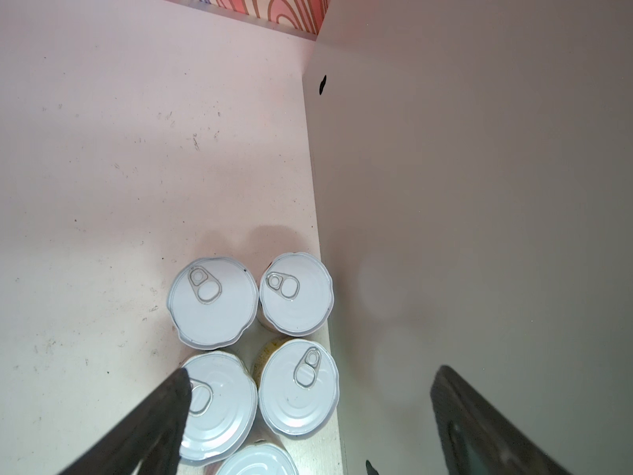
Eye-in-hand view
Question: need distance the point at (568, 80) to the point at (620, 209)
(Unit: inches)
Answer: 2.0 inches.

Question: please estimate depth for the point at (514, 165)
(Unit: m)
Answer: 0.125 meters.

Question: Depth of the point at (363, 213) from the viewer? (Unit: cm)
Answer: 24.8 centimeters.

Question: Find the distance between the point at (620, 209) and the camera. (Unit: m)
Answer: 0.093 meters.

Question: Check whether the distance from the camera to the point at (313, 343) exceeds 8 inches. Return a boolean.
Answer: True

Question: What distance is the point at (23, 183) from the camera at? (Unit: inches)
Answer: 9.9 inches.

